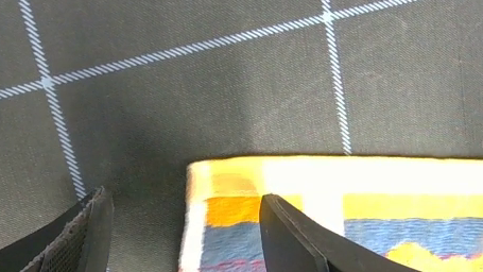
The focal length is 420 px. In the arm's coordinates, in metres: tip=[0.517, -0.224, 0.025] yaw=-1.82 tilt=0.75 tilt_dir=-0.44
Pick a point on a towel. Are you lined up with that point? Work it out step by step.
Towel: at (454, 218)
Spot straight below the gripper: (182, 195)
Offset right in the image: about 0.121 m
Offset up in the image: about -0.016 m
Image right, in the arm's axes = (cos(yaw), sin(yaw)) = (cos(-1.82), sin(-1.82)) = (-0.247, -0.969)
Image up, in the arm's axes = (-sin(yaw), cos(yaw)) = (0.969, -0.247)
Move = offset right * image right + offset up * image up = 0.121 * (-0.247, -0.969) + (-0.016) * (0.969, -0.247) = (-0.045, -0.113) m
Target = tip + move = (0.517, -0.224) + (-0.045, -0.113) = (0.472, -0.337) m
Distance to move = sqrt((-0.045)^2 + (-0.113)^2) = 0.122 m
Lined up (within 0.02 m)? 0.122 >= 0.02, so no
